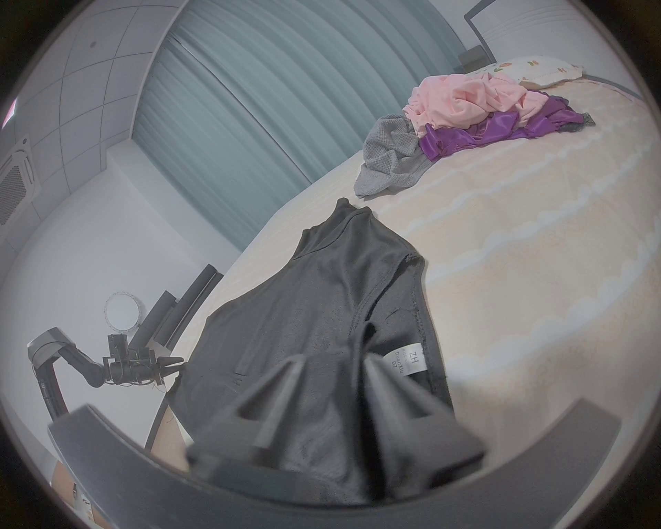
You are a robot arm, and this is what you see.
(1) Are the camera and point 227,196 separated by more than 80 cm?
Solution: Yes
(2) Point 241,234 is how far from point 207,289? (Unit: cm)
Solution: 86.5 cm
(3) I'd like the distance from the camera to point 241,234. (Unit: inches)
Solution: 90.3 in
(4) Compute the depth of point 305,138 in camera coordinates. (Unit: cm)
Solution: 129.4 cm
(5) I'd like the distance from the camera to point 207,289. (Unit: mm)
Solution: 2028 mm
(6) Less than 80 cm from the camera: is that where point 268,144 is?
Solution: No
